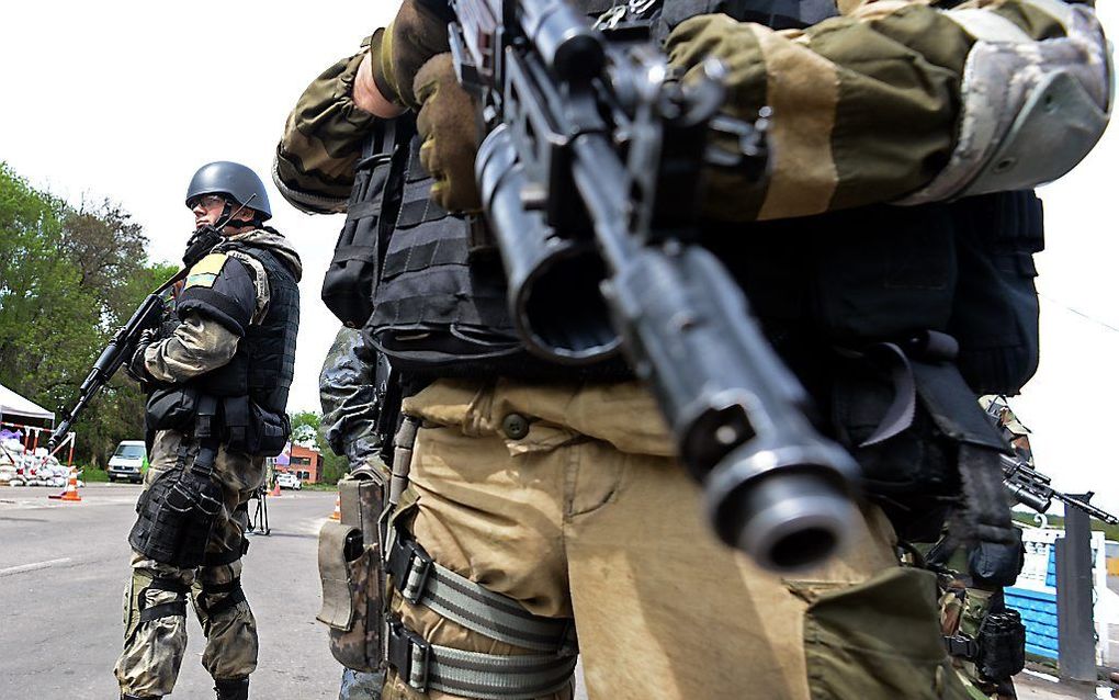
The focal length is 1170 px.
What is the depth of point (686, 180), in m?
1.206
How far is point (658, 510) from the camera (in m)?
1.646
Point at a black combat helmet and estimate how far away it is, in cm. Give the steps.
Pixel: (230, 185)
Endpoints: (194, 175), (268, 198)
Span in pixels = √((268 - 194)² + (198 - 175)²) = 77 px
Physical span ≈ 25.8 cm
Distance = focal length · physical span / span in pixels = 1170 · 25.8 / 77 = 392.0 cm
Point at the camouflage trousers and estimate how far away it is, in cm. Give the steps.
Pixel: (202, 588)
Endpoints: (166, 693), (224, 451)
Span in pixels = √((224 - 166)² + (693 - 451)²) = 249 px
Physical span ≈ 69.7 cm
Distance = focal length · physical span / span in pixels = 1170 · 69.7 / 249 = 327.5 cm
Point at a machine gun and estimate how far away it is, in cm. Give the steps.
Pixel: (114, 356)
Endpoints: (47, 449), (183, 268)
Span in pixels = √((183 - 47)² + (449 - 268)²) = 226 px
Physical span ≈ 76.7 cm
Distance = focal length · physical span / span in pixels = 1170 · 76.7 / 226 = 397.1 cm
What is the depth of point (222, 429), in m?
3.463
